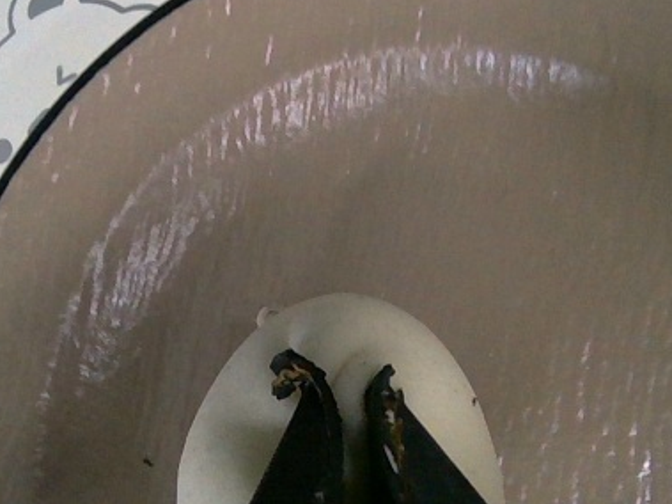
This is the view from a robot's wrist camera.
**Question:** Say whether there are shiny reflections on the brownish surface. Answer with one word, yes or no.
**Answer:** Yes

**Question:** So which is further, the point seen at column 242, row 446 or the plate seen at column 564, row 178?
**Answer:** the plate

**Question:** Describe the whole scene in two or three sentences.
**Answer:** A smooth, pale, rounded object sits at the bottom of the view, with the dark, worn tips of the gripper in front of it. Behind it is a brownish-beige surface with shiny streaks of reflected light and a curved dark rim. Beyond the rim, at the top left, is a white surface with grey printed shapes.

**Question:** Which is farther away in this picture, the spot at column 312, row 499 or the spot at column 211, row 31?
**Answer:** the spot at column 211, row 31

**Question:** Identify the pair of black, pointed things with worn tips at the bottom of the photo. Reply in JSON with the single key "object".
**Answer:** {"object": "gripper fingers"}

